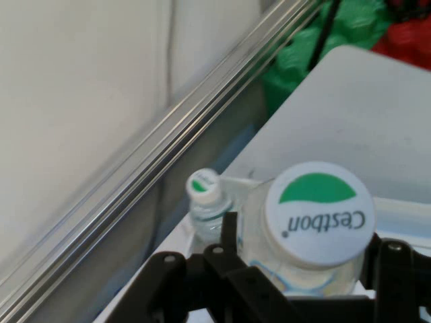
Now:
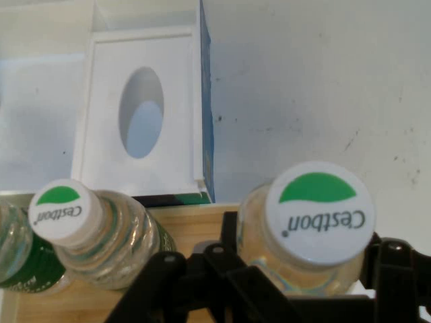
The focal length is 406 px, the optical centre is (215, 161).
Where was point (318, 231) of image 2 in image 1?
moved
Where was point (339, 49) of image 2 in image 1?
out of view
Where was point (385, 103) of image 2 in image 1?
out of view
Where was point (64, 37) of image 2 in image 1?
hidden
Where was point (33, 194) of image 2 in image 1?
out of view
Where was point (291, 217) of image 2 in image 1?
moved
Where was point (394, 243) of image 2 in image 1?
on the gripper
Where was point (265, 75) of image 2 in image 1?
out of view
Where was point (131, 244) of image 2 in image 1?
out of view
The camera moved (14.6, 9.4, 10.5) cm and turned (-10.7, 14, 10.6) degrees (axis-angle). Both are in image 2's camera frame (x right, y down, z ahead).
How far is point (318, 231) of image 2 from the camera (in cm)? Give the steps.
Same point in image 1: it moved, so can't triangulate
Estimated depth ≈ 13.5 cm
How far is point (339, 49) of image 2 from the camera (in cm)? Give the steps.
Same point in image 1: out of view, so can't triangulate
Estimated depth ≈ 43.8 cm
